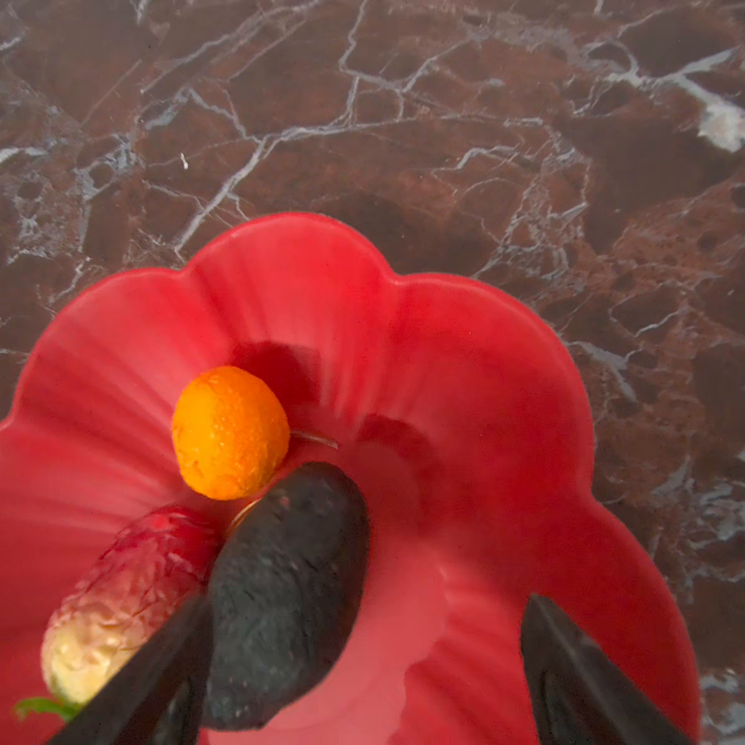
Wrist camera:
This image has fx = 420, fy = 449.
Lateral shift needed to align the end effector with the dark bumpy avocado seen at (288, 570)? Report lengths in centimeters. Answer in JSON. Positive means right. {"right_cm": -2.0}
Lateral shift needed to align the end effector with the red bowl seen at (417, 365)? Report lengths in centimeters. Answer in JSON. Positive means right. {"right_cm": 2.3}
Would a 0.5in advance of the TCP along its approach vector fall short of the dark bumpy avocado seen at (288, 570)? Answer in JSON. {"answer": true}
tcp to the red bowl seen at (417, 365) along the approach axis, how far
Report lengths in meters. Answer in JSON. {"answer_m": 0.082}
